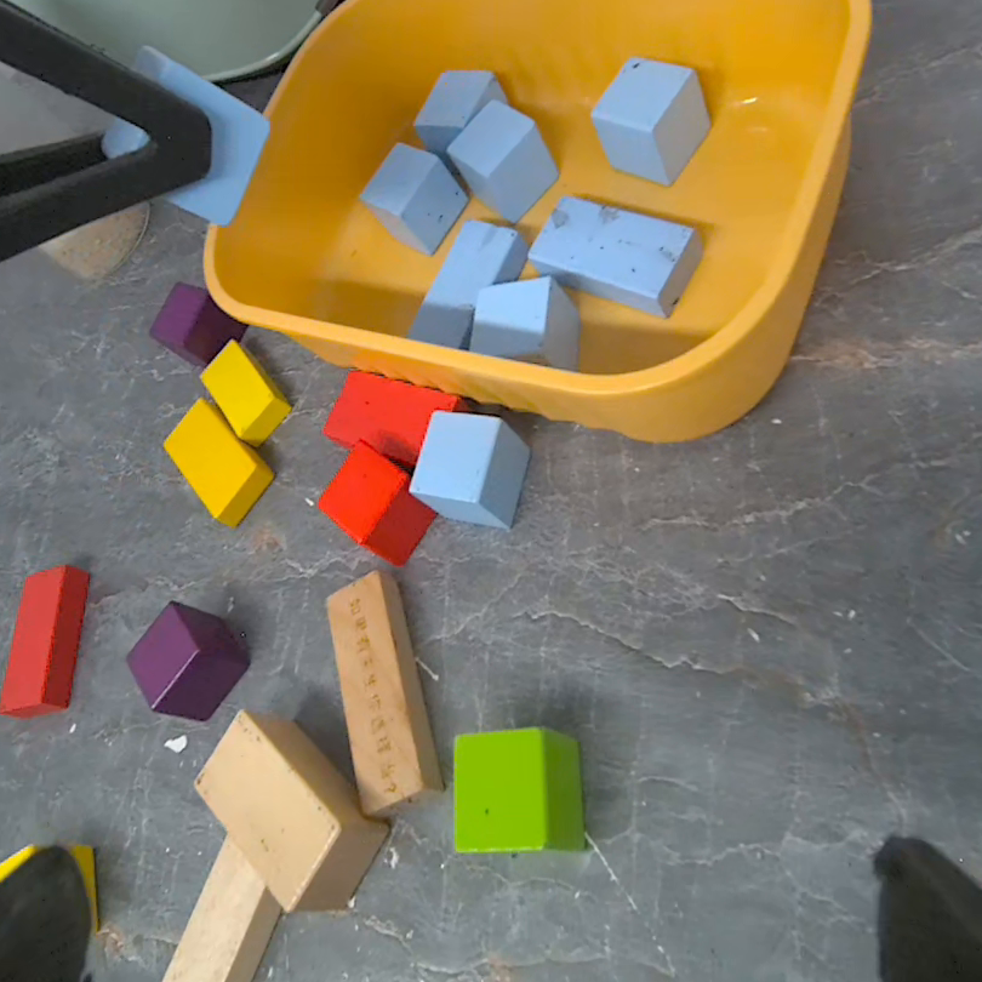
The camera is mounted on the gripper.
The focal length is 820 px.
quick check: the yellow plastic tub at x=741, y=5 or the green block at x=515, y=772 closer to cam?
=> The closer one is the green block.
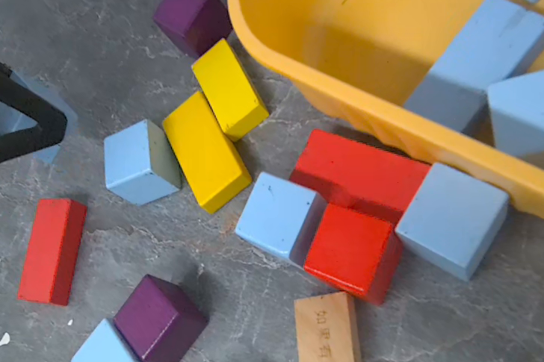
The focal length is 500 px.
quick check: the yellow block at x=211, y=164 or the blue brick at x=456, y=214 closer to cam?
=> The closer one is the blue brick.
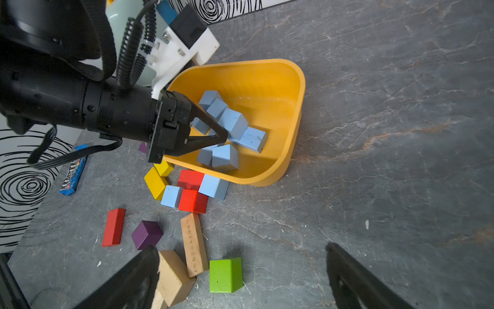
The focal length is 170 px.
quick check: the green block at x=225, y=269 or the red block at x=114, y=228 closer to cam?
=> The closer one is the green block.
